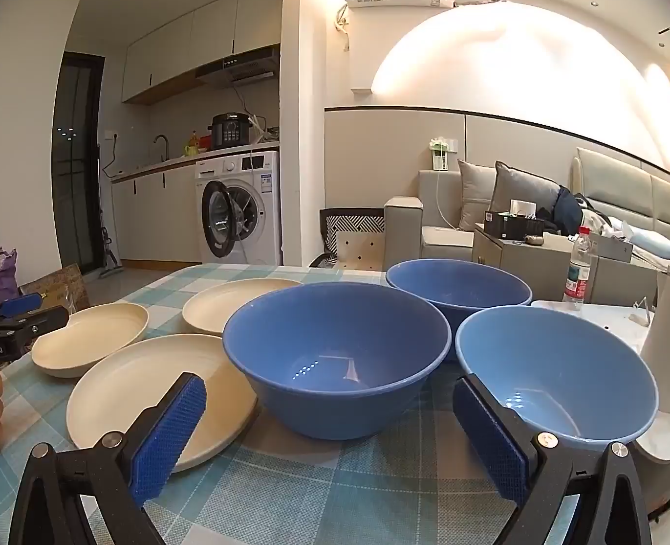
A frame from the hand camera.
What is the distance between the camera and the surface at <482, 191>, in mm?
1638

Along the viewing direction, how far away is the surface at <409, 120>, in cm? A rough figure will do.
192

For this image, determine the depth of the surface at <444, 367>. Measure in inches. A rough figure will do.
12

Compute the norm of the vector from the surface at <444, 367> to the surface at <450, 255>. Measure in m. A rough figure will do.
1.17

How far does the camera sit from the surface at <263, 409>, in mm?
239

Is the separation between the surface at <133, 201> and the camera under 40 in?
No

